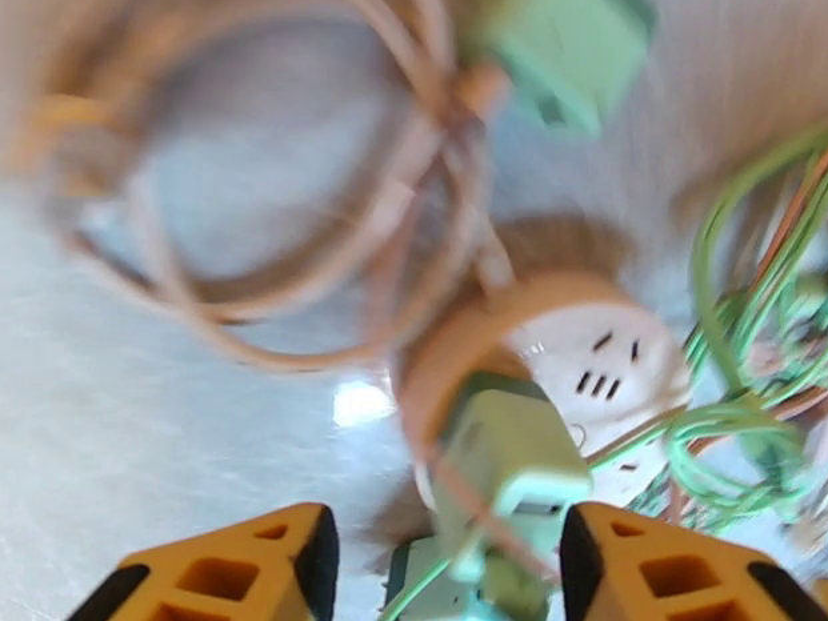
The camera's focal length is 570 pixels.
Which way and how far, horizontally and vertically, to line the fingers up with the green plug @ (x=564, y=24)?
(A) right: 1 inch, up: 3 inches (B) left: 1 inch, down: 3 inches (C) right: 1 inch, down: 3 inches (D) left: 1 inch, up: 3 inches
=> (A) right: 1 inch, up: 3 inches
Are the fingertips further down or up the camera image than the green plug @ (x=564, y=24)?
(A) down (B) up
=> (A) down
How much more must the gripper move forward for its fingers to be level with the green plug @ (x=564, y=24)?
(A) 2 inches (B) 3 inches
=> (B) 3 inches
